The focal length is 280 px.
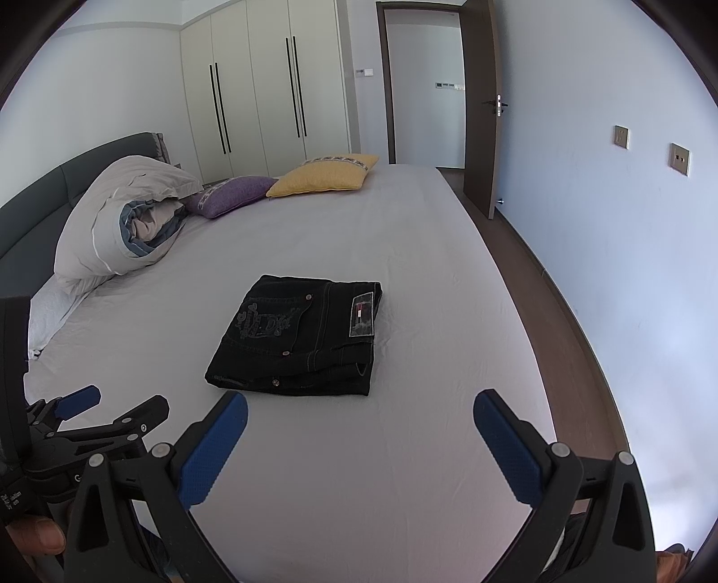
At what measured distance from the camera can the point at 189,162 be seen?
2.29m

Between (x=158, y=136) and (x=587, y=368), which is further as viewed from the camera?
(x=158, y=136)

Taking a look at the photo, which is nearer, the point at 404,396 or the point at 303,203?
the point at 404,396

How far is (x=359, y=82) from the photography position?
2.26 m

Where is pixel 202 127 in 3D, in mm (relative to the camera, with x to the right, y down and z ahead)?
(-1700, -2016, 2143)

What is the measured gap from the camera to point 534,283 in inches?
60.97

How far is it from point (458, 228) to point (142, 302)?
958 millimetres

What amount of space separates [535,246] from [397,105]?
2479mm

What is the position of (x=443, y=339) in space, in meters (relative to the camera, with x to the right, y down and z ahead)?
(0.141, 0.045, 0.444)

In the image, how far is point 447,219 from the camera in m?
0.82

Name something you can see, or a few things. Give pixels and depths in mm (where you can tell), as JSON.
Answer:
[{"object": "open door", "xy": [483, 112], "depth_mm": 1860}, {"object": "dark headboard", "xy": [67, 180]}, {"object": "floor strip", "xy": [539, 287], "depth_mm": 1513}, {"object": "wardrobe", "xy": [260, 90], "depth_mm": 1905}]

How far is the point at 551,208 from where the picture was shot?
133.7 cm

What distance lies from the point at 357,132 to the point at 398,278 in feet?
8.56

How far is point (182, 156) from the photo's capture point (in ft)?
7.09

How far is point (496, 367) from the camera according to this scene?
388 millimetres

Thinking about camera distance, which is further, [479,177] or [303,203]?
[479,177]

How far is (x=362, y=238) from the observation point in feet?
2.42

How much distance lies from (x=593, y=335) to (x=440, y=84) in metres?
3.31
